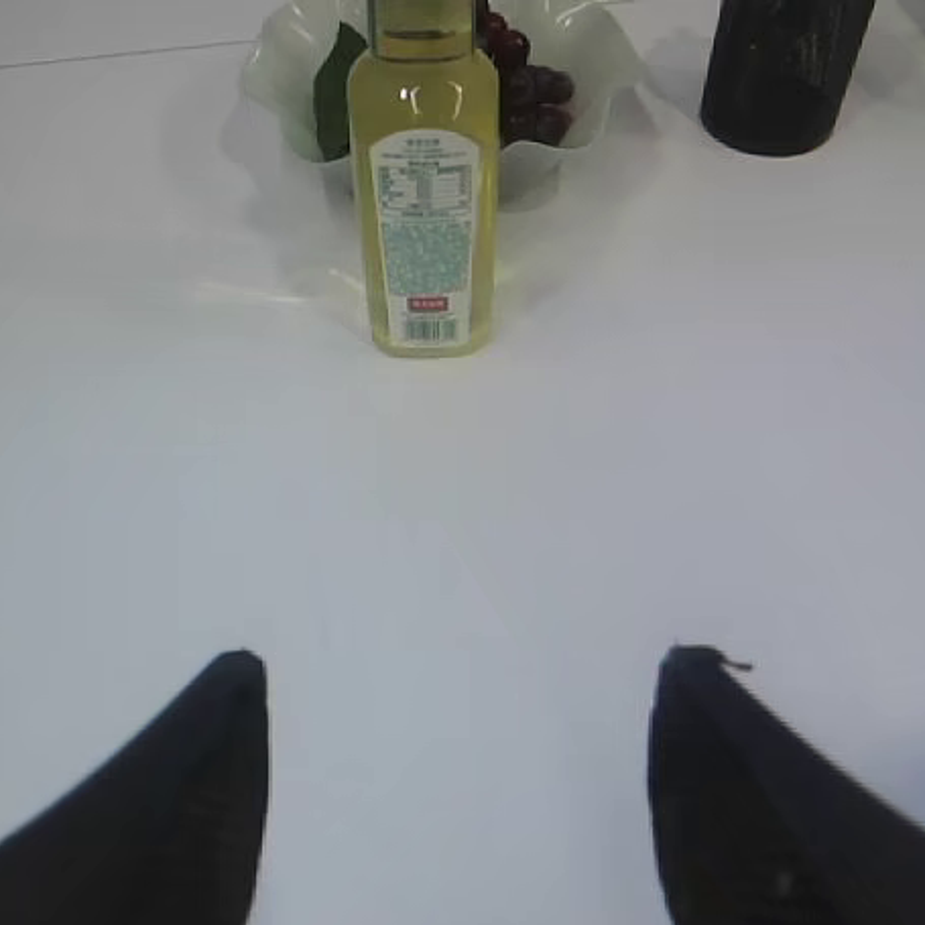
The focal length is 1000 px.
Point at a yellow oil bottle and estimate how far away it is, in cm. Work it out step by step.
Position in the image: (429, 202)
Opposite edges: (354, 178), (497, 178)
Size in the image = 497 - 354 = 143 px
True size ≈ 5.9 cm
Distance = focal length × true size / size in the image = 1000 × 5.9 / 143 = 41.3 cm
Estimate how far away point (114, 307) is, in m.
0.514
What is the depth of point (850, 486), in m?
0.436
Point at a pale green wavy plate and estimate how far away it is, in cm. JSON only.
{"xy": [279, 59], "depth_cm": 57.6}
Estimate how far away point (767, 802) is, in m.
0.084
